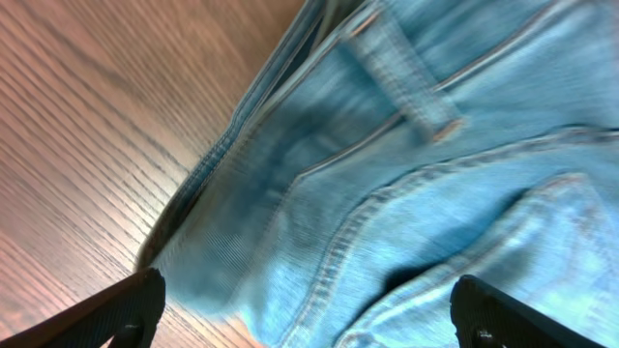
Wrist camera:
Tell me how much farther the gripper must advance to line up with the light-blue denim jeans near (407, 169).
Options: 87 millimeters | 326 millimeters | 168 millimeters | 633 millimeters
87 millimeters
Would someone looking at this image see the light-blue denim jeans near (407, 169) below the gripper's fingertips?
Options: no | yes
no
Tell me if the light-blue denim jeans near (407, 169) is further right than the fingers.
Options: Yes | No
Yes
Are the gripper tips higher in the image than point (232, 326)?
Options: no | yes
yes
